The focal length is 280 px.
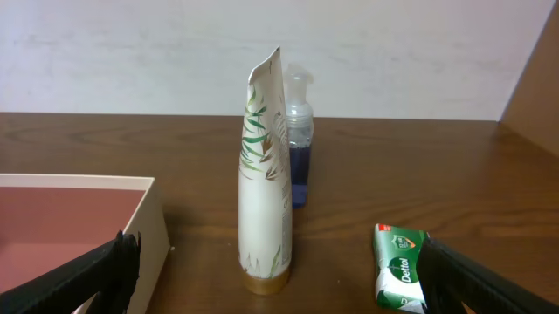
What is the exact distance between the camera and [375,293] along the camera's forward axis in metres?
0.27

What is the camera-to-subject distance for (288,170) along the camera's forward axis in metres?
0.22

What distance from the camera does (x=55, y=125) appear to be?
538 millimetres

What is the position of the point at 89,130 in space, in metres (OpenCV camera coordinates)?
(-0.351, -0.048, 0.526)

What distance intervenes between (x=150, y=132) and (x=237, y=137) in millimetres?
163

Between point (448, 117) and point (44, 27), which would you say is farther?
point (448, 117)

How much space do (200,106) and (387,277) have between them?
47.7 centimetres

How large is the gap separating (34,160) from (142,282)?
13.42 inches

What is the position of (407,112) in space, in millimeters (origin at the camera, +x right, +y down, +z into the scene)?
(288, -95, 623)

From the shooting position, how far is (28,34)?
0.51m

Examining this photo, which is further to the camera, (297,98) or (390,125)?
(390,125)

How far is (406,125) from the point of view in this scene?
60.6cm

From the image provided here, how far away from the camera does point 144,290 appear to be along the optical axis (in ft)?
0.79

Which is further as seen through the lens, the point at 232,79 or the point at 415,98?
the point at 415,98

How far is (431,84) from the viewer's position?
59.1 centimetres

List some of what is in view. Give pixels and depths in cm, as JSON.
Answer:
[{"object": "green soap pack", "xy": [401, 279], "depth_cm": 25.0}, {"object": "pump bottle", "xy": [297, 131], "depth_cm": 32.0}, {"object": "white tube", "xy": [265, 174], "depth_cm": 19.9}]

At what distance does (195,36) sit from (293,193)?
360 millimetres

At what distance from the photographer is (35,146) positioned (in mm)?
467
